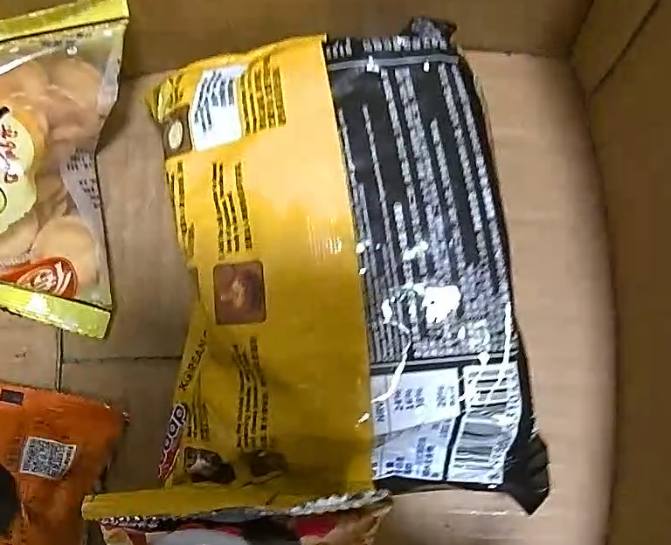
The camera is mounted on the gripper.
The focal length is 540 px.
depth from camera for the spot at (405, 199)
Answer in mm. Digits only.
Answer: 148
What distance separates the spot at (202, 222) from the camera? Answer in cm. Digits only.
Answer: 15.0
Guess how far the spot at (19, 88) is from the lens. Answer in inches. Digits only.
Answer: 5.9
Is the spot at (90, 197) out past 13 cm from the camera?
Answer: Yes.
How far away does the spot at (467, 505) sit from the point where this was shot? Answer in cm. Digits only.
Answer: 16.1
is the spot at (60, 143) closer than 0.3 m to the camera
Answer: Yes.
